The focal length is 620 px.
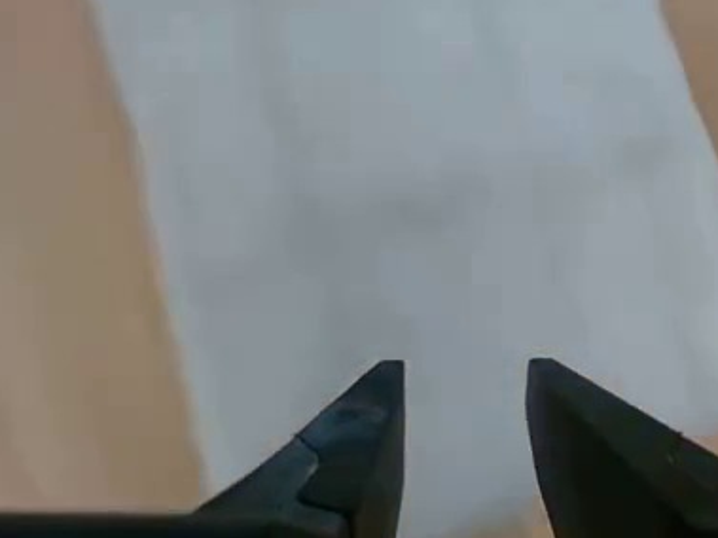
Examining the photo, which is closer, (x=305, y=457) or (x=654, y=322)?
(x=305, y=457)

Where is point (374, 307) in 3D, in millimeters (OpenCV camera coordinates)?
(5, 11, 175)

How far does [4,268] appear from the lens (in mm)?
177

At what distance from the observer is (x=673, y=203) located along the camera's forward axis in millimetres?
181

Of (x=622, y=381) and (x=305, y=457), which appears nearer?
(x=305, y=457)

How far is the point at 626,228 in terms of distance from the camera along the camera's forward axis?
179 millimetres

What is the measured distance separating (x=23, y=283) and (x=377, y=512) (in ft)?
0.474

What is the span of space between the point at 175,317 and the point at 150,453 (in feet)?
0.124

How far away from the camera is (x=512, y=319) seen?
175 millimetres

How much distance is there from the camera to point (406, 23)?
188mm

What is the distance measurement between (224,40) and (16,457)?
0.431ft

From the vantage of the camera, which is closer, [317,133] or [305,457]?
[305,457]

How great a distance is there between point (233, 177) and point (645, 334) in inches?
5.14

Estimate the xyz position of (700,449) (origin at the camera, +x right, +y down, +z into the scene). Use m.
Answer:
(0.040, 0.021, 0.066)

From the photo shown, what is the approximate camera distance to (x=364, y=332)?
0.174 meters

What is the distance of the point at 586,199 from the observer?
181 millimetres

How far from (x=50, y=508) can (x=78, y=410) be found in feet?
0.087

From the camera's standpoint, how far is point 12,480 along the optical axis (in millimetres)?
168

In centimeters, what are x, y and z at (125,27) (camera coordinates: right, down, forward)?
(-6.9, -7.2, 18.8)

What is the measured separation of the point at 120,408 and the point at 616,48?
18.4 centimetres

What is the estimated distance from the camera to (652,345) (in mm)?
174
